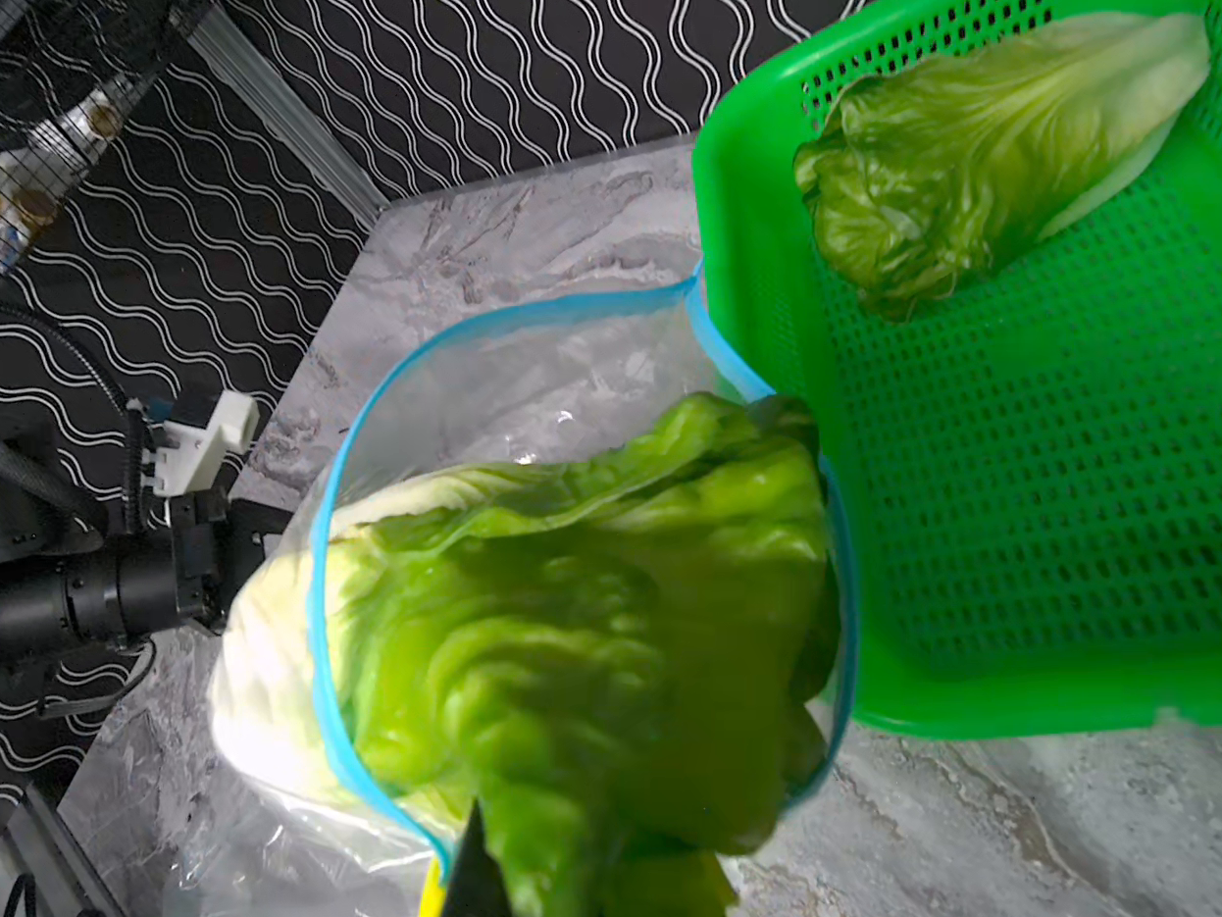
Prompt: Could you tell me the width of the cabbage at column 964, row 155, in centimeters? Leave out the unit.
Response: 9.6

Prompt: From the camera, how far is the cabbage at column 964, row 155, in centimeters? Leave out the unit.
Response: 31.7

